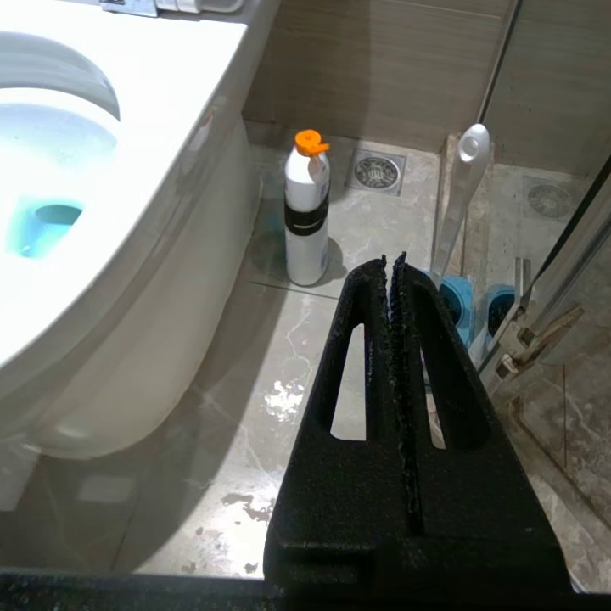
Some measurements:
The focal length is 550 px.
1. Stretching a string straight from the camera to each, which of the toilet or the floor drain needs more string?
the floor drain
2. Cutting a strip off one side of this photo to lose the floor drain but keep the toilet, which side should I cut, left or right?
right
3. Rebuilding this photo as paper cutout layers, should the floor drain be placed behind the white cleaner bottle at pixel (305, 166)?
yes
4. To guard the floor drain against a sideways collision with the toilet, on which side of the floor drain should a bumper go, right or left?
left
